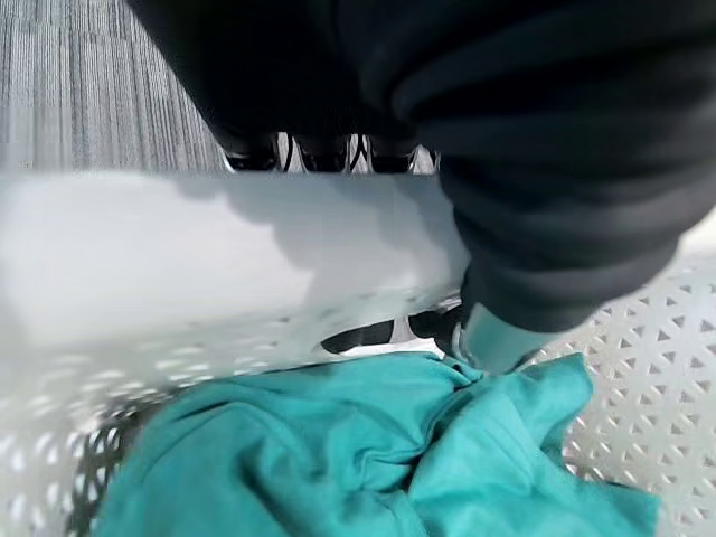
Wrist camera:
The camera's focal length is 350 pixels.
Input: Identify the one closer to the camera: the point at (x=425, y=326) or the point at (x=433, y=218).
Output: point at (x=433, y=218)
Input: What's the distance between the point at (x=433, y=218) and the point at (x=365, y=418) in centimeters?
Output: 10.1
Input: How far back from the lens is the point at (x=426, y=358) in centimeters?
Output: 17.3
